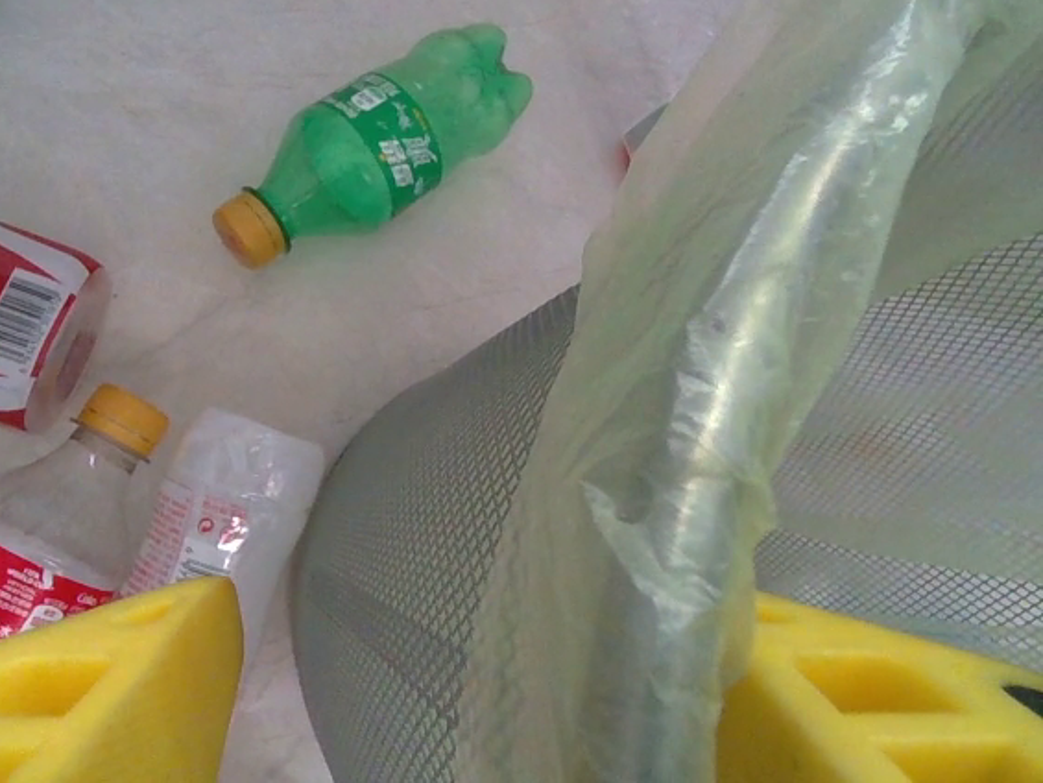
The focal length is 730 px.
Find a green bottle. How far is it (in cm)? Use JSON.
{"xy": [368, 150], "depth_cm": 30.0}
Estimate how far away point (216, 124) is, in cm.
34.0
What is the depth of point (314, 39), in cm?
36.8
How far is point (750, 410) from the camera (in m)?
0.06
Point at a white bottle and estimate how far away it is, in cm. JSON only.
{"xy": [240, 486], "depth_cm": 26.0}
